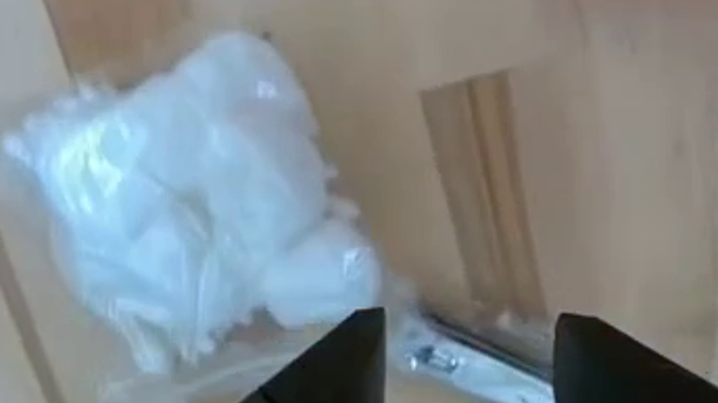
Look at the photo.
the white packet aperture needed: 2.7 inches
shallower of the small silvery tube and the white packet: the white packet
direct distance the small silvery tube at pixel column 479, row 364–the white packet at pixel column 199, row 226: 3.3 inches
